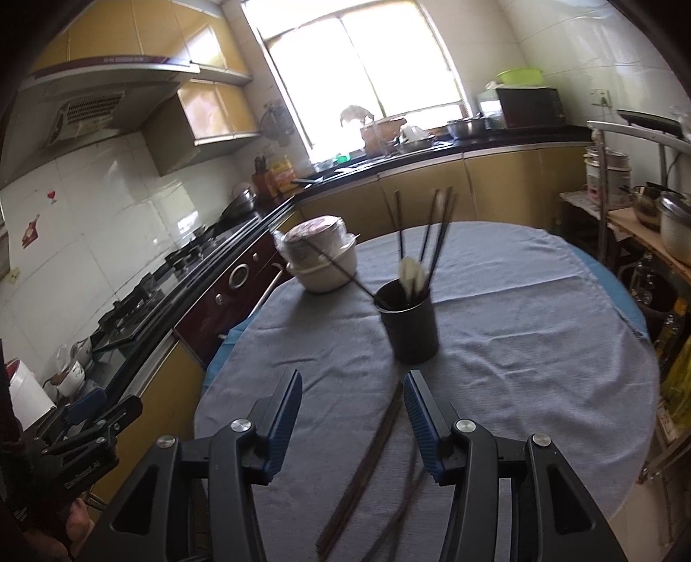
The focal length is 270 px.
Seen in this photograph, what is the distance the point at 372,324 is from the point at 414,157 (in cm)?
95.2

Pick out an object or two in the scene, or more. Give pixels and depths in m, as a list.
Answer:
- black holder (410, 331): 0.340 m
- loose chopsticks (367, 454): 0.284 m

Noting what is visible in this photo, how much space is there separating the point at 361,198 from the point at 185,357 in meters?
1.032

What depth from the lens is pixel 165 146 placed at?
3.034ft

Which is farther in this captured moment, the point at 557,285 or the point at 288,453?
the point at 557,285

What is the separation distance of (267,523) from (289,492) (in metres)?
0.055

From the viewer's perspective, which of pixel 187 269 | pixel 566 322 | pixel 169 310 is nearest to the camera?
pixel 566 322

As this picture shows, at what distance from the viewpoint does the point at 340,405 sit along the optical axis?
0.361 meters

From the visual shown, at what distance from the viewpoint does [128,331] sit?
0.479 meters

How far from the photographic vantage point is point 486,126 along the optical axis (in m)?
1.176

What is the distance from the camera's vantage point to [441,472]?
2.51 inches

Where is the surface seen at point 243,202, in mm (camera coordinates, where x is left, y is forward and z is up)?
(638, 1418, 613)

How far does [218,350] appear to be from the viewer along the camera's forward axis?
1.946ft

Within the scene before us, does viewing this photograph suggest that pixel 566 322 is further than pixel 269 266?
No

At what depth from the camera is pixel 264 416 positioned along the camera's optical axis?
0.084m

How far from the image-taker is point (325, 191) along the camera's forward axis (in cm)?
121.6

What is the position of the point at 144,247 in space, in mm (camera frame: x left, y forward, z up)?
(946, 937, 267)

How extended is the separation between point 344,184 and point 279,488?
122.3cm
